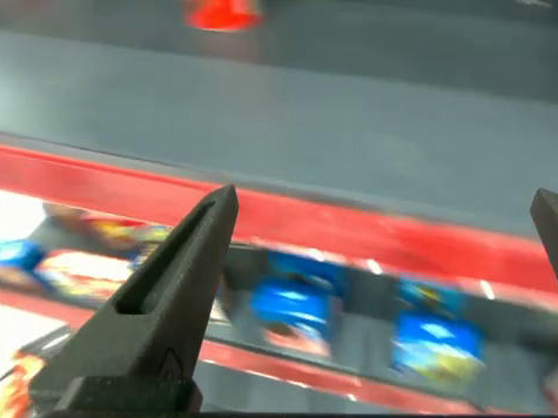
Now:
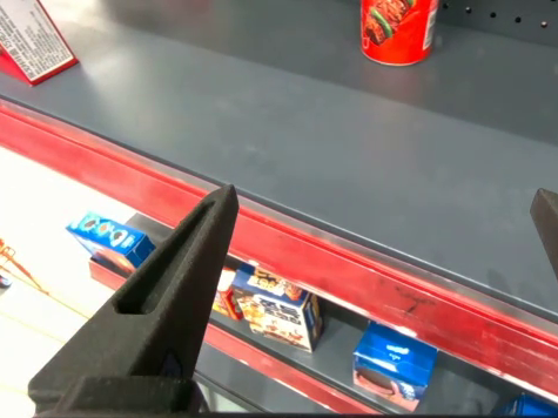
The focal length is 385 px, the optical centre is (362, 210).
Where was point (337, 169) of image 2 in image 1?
[161, 122]
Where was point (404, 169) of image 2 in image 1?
[224, 113]
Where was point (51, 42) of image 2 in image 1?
out of view
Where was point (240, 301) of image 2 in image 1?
hidden
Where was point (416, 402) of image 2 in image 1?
[321, 342]
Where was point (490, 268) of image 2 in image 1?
[294, 176]
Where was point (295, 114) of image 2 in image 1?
[122, 83]
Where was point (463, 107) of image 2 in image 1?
[284, 55]
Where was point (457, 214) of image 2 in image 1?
[269, 140]
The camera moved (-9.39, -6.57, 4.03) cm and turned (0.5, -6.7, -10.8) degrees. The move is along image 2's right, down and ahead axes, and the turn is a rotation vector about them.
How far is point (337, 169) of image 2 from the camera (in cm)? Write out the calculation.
Same point in image 1: (161, 122)
Lens distortion: small
Without the rotation = (161, 122) rotated by (-0.5, 6.7, 10.8) degrees = (234, 100)
Parallax in x = 234 - 337 = -103 px
Pixels from centre = 234 - 362 = -128 px
Depth = (focal length * move right - pixels from centre * move ahead) / parallax = (385 * (-9.39) - (-128) * 4.03) / (-103) = (-3615.15 - (-515.84)) / (-103) = -3099.31 / (-103) = 30.1 cm
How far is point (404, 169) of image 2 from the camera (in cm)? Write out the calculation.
Same point in image 1: (224, 113)
Lens distortion: small
Without the rotation = (224, 113) rotated by (-0.5, 6.7, 10.8) degrees = (292, 100)
Parallax in x = 292 - 404 = -112 px
Pixels from centre = 292 - 362 = -70 px
Depth = (focal length * move right - pixels from centre * move ahead) / parallax = (385 * (-9.39) - (-70) * 4.03) / (-112) = (-3615.15 - (-282.1)) / (-112) = -3333.05 / (-112) = 29.8 cm
